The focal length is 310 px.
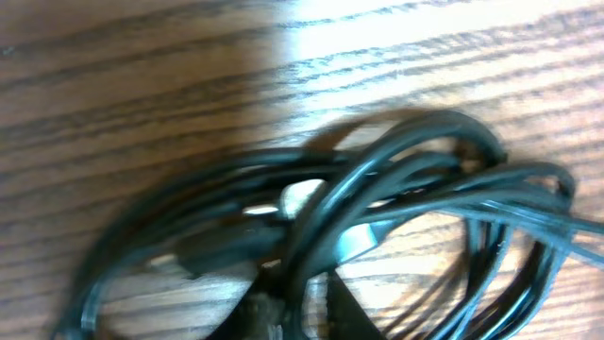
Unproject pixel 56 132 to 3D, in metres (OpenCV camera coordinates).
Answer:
(-0.058, -0.009, 0.072)

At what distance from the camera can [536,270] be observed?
0.399 feet

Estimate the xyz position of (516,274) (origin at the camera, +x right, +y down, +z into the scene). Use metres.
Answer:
(0.087, 0.042, 0.123)

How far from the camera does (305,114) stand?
83 millimetres

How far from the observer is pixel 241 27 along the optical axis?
0.239ft

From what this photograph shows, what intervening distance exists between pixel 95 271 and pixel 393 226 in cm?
8.7

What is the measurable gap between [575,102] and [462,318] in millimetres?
88

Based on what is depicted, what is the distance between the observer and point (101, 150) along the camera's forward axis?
0.07m

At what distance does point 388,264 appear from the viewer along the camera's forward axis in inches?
4.25

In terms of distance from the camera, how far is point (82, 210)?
0.08 metres

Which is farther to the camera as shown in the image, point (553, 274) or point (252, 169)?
point (553, 274)

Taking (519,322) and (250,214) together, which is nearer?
(250,214)

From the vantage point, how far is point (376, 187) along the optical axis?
8.7 cm

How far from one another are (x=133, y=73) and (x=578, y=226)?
15.7 centimetres

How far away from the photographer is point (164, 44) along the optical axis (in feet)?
0.23

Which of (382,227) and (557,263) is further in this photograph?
(557,263)

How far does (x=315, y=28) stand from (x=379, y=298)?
9.4 centimetres

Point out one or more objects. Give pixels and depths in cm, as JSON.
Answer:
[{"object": "coil", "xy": [378, 197], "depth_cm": 8.9}]
